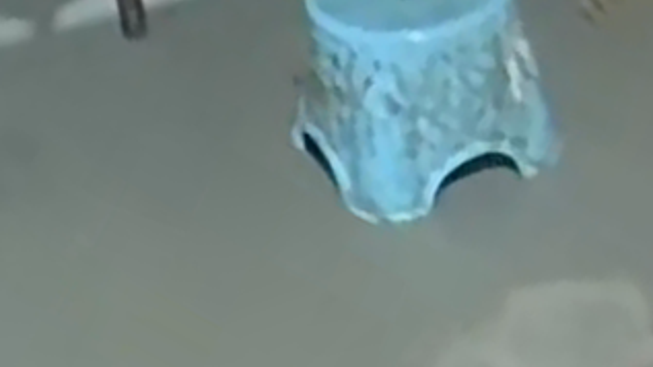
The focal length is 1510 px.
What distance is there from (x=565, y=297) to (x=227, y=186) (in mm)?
728

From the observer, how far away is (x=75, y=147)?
2.240 metres

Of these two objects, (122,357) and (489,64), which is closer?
(489,64)

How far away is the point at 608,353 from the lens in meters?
1.578

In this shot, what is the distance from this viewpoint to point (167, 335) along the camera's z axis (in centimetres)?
205.8

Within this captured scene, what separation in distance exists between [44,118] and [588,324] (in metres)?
0.988

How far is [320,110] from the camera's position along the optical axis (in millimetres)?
1842

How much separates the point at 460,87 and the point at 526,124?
11.1 cm

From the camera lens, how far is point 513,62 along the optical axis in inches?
69.66

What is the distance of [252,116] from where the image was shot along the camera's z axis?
227.3 centimetres

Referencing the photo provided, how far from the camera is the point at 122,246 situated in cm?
218.0

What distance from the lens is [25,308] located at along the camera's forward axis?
2103 mm

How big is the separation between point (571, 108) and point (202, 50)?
1.943 ft

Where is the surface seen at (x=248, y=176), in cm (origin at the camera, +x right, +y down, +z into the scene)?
(-11.5, -1.1, 222.8)

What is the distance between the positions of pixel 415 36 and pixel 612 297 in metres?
0.370

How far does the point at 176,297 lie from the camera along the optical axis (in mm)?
2157

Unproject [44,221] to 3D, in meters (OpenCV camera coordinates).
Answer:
(-0.405, 0.054, 2.173)

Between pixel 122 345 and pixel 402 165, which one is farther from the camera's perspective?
pixel 122 345

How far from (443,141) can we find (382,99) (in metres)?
0.098

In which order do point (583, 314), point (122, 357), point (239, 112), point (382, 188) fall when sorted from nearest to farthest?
1. point (583, 314)
2. point (382, 188)
3. point (122, 357)
4. point (239, 112)

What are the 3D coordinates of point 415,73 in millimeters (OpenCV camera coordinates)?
(102, -127, 1735)

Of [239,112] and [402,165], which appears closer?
[402,165]

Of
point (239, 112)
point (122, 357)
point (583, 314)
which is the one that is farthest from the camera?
point (239, 112)
